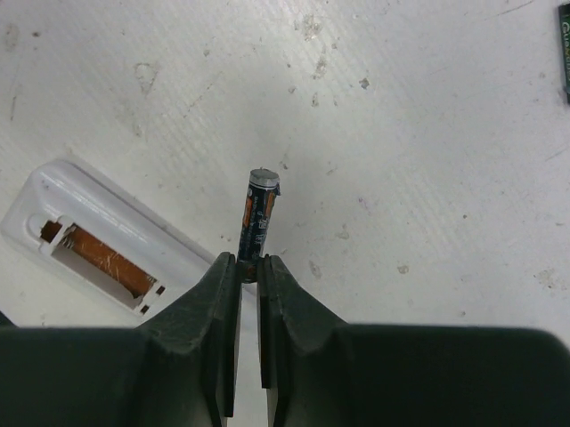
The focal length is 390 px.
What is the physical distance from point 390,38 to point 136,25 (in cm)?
10.7

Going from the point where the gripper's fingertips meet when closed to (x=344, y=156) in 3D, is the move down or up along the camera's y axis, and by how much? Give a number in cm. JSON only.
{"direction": "up", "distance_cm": 4.4}

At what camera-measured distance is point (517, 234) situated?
199 millimetres

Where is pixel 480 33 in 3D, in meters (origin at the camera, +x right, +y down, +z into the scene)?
(0.081, -0.075, 0.166)

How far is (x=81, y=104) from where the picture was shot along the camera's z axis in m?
0.167

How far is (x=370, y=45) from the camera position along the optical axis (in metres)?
0.166

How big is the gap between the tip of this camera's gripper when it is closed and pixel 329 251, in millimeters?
60

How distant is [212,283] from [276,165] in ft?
0.286

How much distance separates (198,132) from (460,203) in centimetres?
12.9

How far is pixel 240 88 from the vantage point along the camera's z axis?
16.8 cm

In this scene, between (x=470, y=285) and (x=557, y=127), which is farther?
(x=470, y=285)

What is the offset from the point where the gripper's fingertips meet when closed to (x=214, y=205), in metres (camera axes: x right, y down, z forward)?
(-0.020, -0.022, 0.037)

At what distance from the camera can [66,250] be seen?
0.174m

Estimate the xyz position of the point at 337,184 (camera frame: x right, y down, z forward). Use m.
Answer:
(0.024, -0.014, 0.185)

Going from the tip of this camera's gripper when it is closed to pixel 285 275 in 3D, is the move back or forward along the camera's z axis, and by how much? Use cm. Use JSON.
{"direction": "back", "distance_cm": 3.3}

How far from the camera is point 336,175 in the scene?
0.604 ft

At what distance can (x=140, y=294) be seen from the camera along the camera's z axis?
0.607 feet

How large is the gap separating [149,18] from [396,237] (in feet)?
0.495

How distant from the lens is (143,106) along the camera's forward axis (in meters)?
0.169

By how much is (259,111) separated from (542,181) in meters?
0.137

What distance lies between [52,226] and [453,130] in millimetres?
185

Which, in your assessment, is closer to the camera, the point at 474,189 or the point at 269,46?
the point at 269,46

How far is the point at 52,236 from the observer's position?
0.543 feet

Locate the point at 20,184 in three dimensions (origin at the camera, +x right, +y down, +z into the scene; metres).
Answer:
(-0.128, -0.014, 0.177)

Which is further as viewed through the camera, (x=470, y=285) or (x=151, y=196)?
(x=470, y=285)
